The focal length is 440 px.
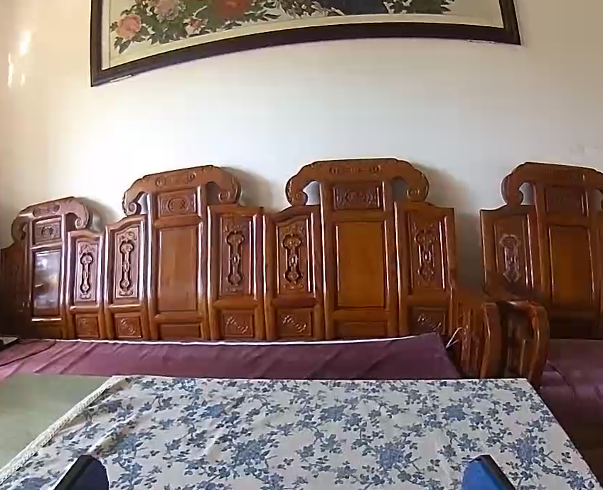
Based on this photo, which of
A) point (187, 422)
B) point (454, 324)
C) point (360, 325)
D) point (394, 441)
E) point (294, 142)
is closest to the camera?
point (394, 441)

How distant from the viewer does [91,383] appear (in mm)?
957

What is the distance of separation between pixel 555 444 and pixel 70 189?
206.5 centimetres

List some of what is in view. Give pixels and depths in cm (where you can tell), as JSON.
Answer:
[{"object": "glass-topped table", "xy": [3, 429]}, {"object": "blue-flowered tablecloth", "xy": [359, 472], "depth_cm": 57.9}]

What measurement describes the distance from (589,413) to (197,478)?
0.928 m

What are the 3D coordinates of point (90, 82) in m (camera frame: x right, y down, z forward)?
(-0.950, -0.805, 1.786)

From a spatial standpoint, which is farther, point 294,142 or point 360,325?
point 294,142

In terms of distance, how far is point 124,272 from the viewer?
5.744 ft

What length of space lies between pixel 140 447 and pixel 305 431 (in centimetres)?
29.6

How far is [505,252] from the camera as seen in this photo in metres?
1.495

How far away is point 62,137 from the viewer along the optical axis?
6.062 ft

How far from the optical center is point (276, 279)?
162.6cm

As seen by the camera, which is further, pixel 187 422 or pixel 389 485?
pixel 187 422

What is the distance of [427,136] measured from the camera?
1595 millimetres

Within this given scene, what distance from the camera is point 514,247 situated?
1.492 m

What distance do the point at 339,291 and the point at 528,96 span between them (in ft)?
3.586

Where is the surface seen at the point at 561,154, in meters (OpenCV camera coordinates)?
(1.016, -0.409, 1.501)

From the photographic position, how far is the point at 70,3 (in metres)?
1.777
